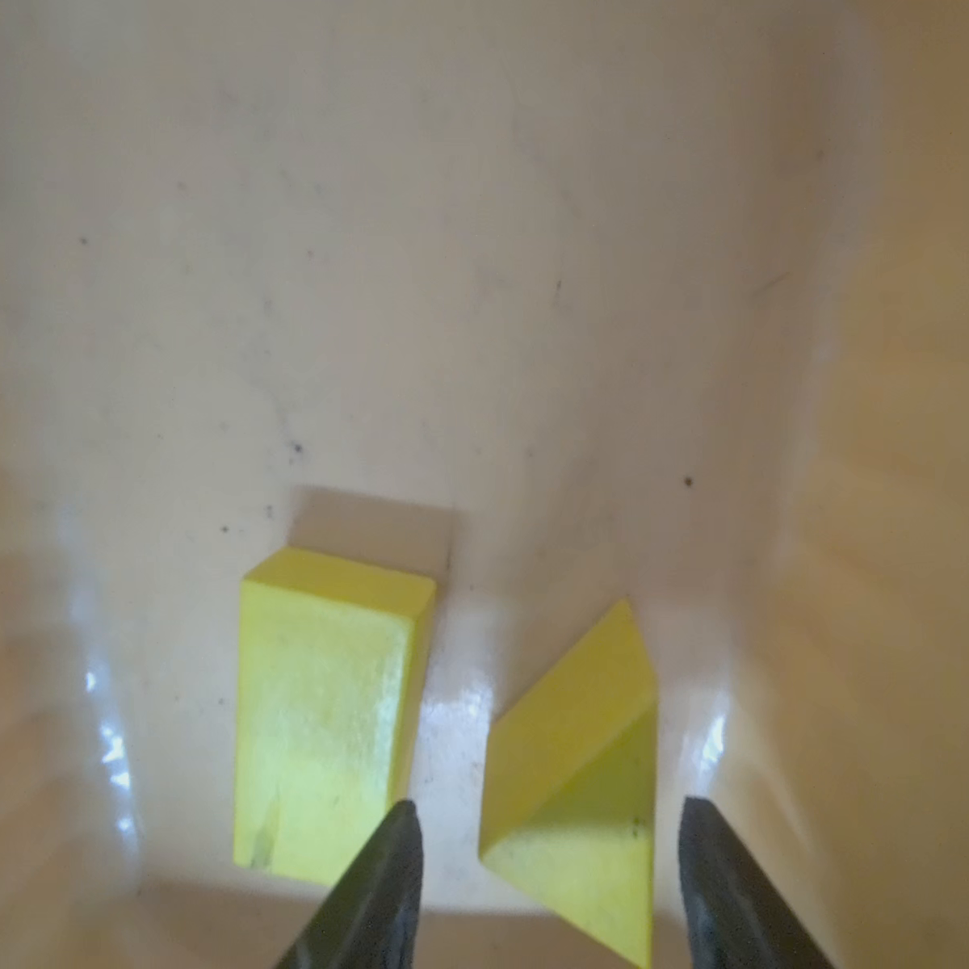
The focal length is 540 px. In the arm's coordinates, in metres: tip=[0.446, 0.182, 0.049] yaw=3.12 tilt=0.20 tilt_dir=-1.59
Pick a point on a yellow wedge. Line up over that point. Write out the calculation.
Yellow wedge: pixel (579, 757)
Going straight down, the gripper lands at: (554, 822)
Error right in the image ≈ 0.004 m
Error up in the image ≈ 0.017 m
Image right, in the arm's axes = (cos(yaw), sin(yaw)) = (cos(3.12), sin(3.12)) = (-1.000, 0.022)
Image up, in the arm's axes = (-sin(yaw), cos(yaw)) = (-0.022, -1.000)
Move = error right · image right + error up · image up = 0.004 · (-1.000, 0.022) + 0.017 · (-0.022, -1.000) = (-0.004, -0.017) m
Goal = tip + move = (0.446, 0.182) + (-0.004, -0.017) = (0.442, 0.165) m
Length of the move = √((-0.004)² + (-0.017)²) = 0.017 m
Lined up to begin with (within 0.02 m)? 0.017 < 0.02, so yes
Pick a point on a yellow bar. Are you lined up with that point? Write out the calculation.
Yellow bar: pixel (316, 712)
Going straight down, the gripper lands at: (554, 822)
Error right in the image ≈ -0.042 m
Error up in the image ≈ 0.017 m
Image right, in the arm's axes = (cos(yaw), sin(yaw)) = (cos(3.12), sin(3.12)) = (-1.000, 0.022)
Image up, in the arm's axes = (-sin(yaw), cos(yaw)) = (-0.022, -1.000)
Move = error right · image right + error up · image up = -0.042 · (-1.000, 0.022) + 0.017 · (-0.022, -1.000) = (0.042, -0.018) m
Goal = tip + move = (0.446, 0.182) + (0.042, -0.018) = (0.488, 0.164) m
Length of the move = √(0.042² + (-0.018)²) = 0.046 m
Lined up (within 0.02 m)? 0.046 ≥ 0.02, so no
